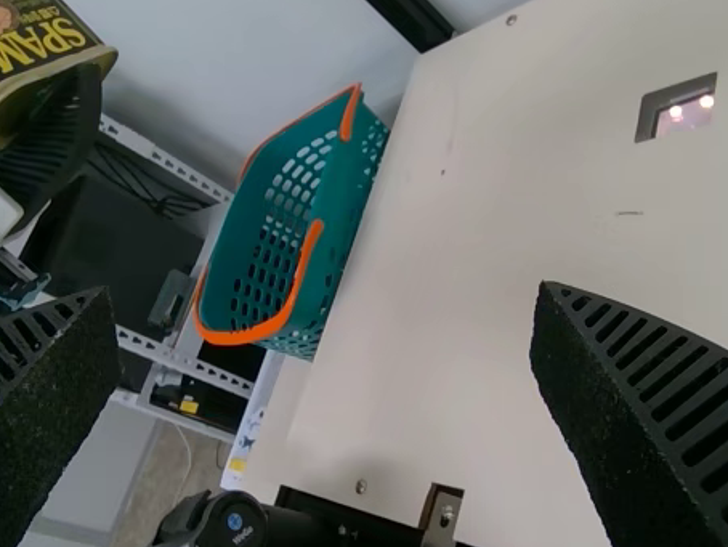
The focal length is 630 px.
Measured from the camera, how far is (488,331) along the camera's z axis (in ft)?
1.865

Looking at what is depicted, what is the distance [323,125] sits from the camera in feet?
3.261

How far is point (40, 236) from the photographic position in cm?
128.9

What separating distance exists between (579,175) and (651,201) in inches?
3.31

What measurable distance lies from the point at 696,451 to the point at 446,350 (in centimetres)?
52.8

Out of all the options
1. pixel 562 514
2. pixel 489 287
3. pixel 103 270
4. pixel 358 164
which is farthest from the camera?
pixel 103 270

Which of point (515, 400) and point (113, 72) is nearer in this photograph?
point (515, 400)

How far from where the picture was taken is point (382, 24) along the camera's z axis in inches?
37.31

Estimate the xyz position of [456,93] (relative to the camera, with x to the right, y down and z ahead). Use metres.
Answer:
(0.113, -0.220, 0.787)

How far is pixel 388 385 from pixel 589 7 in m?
0.444

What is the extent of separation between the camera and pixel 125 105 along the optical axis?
4.664 feet

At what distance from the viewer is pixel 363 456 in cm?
61.7

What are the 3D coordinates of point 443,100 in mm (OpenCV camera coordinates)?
(99, -215, 799)

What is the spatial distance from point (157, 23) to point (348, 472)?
0.873 m

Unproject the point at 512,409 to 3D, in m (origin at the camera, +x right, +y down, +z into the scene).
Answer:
(0.121, 0.112, 0.510)

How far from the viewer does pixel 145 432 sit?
2822mm

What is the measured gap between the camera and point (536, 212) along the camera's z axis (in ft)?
1.937

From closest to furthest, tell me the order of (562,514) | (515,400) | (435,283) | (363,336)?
(562,514) < (515,400) < (435,283) < (363,336)

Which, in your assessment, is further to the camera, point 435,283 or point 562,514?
point 435,283

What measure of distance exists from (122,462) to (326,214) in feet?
7.898

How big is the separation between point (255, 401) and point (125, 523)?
1802 mm

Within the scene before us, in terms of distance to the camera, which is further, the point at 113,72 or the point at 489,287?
the point at 113,72

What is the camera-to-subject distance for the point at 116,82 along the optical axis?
134.7 cm
